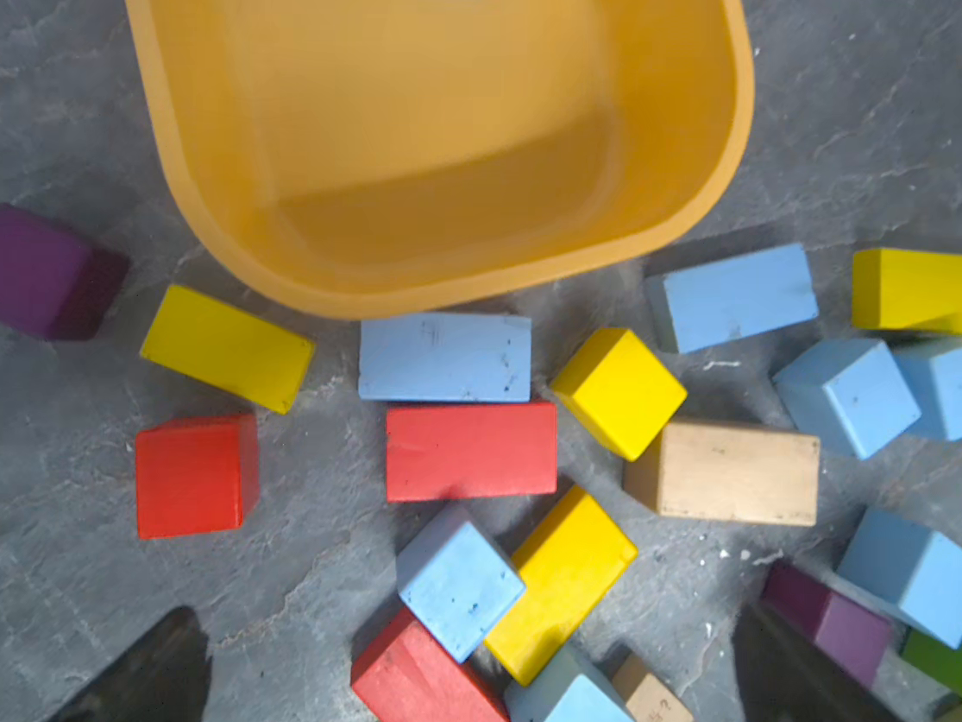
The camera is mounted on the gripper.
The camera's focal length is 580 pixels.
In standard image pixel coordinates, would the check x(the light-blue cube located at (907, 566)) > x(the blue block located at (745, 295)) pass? yes
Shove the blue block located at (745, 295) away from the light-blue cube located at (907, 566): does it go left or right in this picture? left
